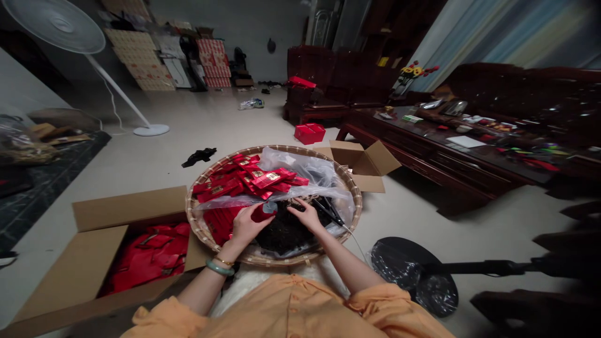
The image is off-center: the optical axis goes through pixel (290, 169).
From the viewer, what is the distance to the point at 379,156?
3.342ft

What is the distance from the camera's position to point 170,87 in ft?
11.05

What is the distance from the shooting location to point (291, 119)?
217.6 centimetres

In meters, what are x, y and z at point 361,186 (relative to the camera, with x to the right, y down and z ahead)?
(0.429, 0.139, 0.883)

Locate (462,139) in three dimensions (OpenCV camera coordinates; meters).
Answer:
(1.245, -0.278, 1.056)

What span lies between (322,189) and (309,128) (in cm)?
140.9

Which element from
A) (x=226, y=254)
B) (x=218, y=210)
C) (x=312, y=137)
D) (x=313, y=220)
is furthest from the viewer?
(x=312, y=137)

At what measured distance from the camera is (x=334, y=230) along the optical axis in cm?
49.1

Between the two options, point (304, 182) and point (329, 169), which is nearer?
point (304, 182)

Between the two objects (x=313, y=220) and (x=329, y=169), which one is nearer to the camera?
(x=313, y=220)

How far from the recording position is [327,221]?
537 millimetres

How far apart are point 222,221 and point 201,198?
139mm

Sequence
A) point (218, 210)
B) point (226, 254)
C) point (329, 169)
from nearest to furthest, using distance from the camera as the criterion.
point (226, 254)
point (218, 210)
point (329, 169)

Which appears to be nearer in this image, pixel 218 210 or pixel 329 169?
pixel 218 210

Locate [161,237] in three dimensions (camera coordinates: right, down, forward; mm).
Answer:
(-578, 407, 656)

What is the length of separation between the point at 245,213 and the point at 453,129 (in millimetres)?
1850

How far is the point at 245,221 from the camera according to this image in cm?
37.0

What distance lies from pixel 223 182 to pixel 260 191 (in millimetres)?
176

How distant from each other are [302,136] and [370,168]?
2.934 ft

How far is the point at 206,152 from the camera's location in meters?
1.42

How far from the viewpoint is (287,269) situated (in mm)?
495

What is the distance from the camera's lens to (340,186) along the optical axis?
654 millimetres

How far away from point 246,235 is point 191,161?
1310mm
